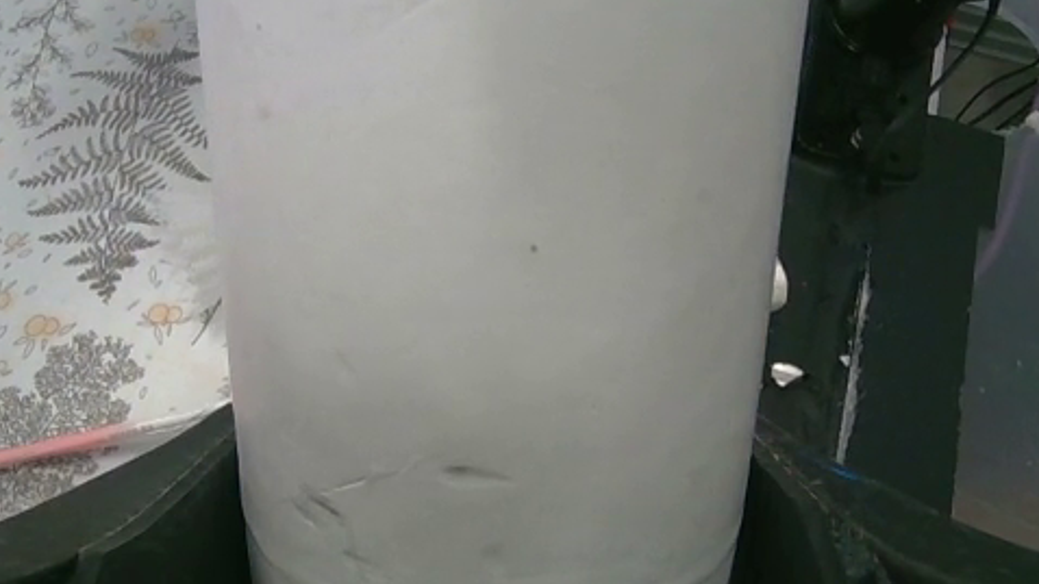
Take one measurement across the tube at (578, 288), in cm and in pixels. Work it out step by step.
Real size: about 5.6 cm
Edge pixels: (229, 288), (766, 288)
Apparent size = 766 - 229 = 537 px
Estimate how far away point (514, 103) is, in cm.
6.8
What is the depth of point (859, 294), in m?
0.440
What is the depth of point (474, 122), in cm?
6.9
